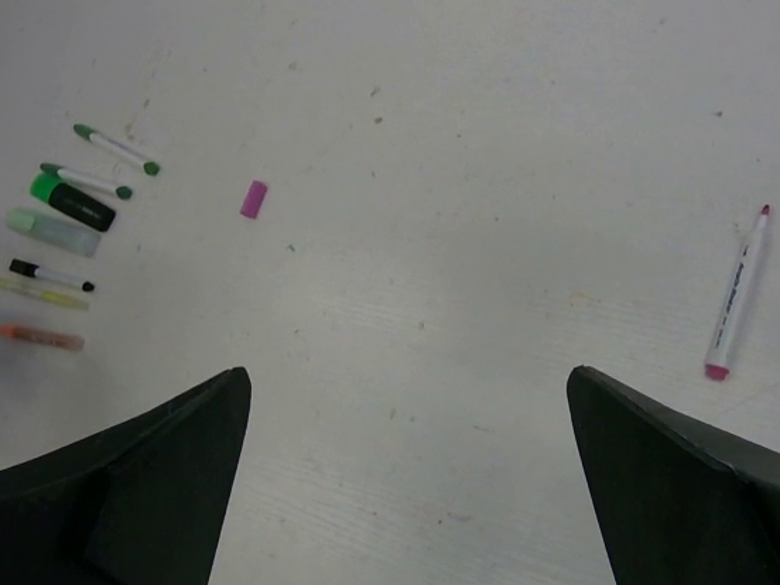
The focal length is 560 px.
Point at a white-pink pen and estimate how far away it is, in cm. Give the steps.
Pixel: (742, 284)
Opposite edges: (712, 379), (766, 205)
Apparent size = sqrt((766 - 712)^2 + (379 - 205)^2) = 182 px
Real size: about 11.3 cm
Depth = focal length * real size / apparent size = 560 * 11.3 / 182 = 34.8 cm
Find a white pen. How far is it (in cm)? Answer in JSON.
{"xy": [92, 181], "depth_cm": 52.6}
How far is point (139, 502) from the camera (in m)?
0.09
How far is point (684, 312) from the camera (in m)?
0.34
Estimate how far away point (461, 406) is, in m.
0.38
